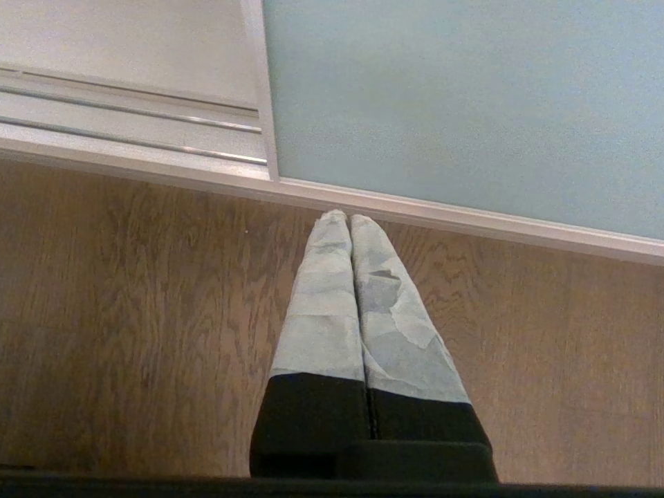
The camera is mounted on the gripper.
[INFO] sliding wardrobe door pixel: (482, 90)
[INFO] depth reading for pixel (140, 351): 57.0 centimeters.
